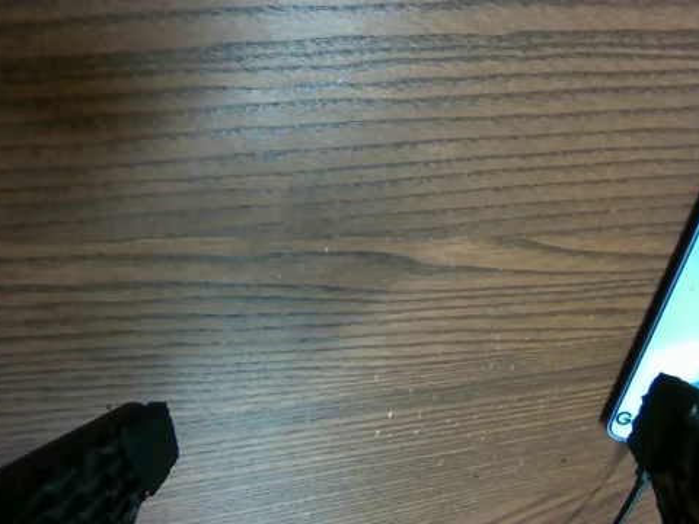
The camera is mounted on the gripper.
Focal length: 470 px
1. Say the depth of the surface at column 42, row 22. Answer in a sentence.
Looking through the camera, the surface at column 42, row 22 is about 12.9 cm away.
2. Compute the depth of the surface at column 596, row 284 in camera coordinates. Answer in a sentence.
Seen from the camera, the surface at column 596, row 284 lies at a depth of 22.2 cm.
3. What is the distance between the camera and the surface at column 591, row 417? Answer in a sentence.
The surface at column 591, row 417 is at a depth of 25.9 cm.
